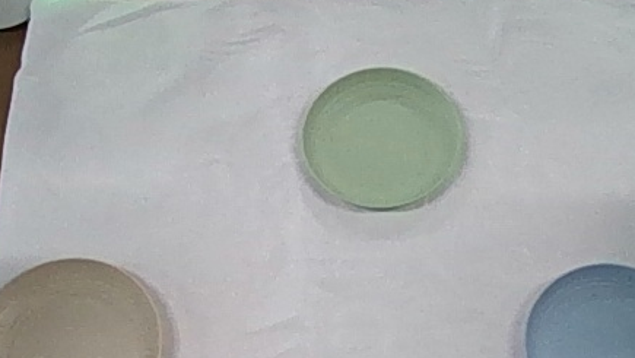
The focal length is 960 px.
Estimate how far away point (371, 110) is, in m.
1.232
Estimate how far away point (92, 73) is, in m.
1.258
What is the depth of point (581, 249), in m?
1.162
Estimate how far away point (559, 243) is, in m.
1.168
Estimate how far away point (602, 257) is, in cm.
115.2
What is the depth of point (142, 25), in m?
1.284
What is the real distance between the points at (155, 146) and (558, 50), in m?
0.537
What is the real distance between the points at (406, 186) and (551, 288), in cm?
22.1
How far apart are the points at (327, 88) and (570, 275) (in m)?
0.388
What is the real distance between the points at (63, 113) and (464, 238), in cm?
54.0
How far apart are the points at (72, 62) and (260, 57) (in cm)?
25.1
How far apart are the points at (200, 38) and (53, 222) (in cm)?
30.9
